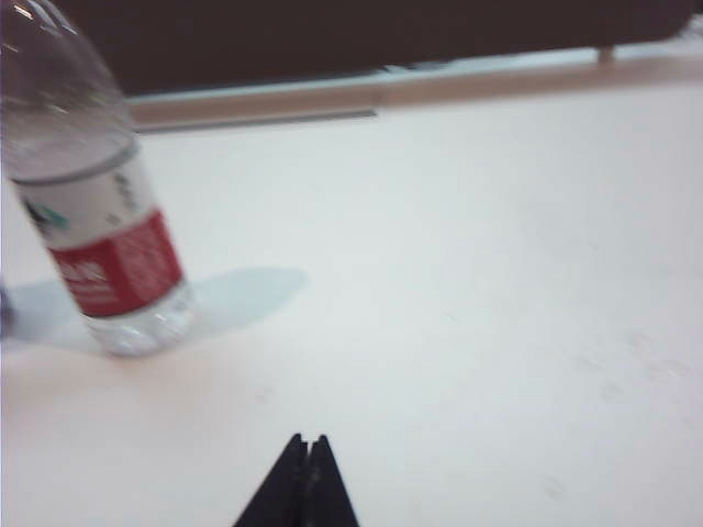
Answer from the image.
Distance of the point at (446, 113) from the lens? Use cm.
approximately 60.3 centimetres
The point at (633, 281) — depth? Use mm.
approximately 326 millimetres
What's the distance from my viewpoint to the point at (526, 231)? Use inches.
approximately 15.2 inches
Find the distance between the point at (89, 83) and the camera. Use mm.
approximately 233 millimetres
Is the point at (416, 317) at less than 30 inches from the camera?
yes
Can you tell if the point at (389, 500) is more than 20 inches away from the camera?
no
